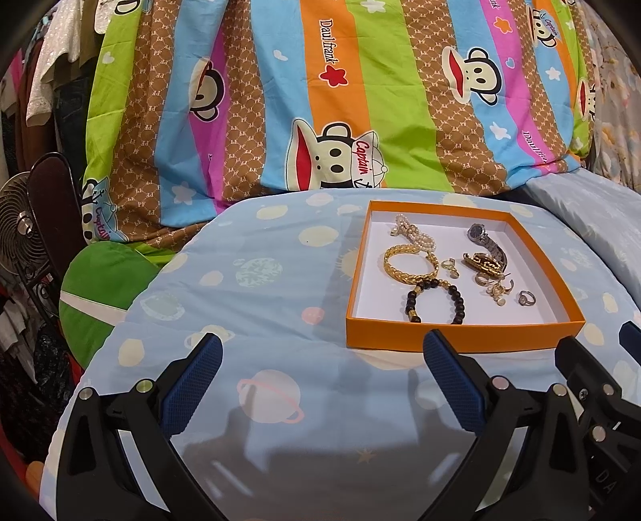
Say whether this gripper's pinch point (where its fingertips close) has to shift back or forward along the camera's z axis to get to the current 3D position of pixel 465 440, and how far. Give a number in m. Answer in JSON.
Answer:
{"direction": "back", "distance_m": 0.032}

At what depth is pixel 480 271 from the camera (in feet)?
0.717

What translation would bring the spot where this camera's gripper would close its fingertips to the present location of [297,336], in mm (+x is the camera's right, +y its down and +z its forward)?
(-17, 24, 55)

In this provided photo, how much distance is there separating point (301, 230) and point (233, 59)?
55.9cm

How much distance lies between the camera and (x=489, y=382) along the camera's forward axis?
59 mm

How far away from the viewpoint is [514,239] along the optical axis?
0.247m

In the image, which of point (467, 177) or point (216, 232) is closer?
point (216, 232)

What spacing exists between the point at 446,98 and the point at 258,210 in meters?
0.522

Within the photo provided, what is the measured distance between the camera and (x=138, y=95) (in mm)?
336

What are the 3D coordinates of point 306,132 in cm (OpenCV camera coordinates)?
(-2.8, -26.1, 45.7)

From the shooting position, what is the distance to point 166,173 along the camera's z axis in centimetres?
45.7

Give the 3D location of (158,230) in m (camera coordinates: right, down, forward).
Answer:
(-0.377, -0.071, 0.484)

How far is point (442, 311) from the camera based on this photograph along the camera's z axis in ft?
0.612

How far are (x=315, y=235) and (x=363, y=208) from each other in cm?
10.0

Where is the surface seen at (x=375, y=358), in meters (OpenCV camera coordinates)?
(0.039, 0.069, 0.161)

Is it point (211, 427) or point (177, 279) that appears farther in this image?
point (177, 279)

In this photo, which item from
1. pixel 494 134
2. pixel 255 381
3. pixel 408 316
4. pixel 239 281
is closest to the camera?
pixel 255 381

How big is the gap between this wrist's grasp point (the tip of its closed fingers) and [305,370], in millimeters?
52

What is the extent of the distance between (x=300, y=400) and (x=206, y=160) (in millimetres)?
584

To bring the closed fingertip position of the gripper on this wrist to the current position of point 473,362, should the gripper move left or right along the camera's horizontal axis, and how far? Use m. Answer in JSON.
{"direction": "right", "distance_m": 0.056}

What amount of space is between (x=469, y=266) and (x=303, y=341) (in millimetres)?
185

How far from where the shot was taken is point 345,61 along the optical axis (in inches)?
17.58

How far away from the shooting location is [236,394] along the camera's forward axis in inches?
5.72

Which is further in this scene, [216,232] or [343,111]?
[343,111]

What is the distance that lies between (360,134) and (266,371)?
1.602ft

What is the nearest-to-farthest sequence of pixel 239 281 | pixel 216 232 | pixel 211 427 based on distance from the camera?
pixel 211 427
pixel 239 281
pixel 216 232

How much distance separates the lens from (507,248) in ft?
0.806
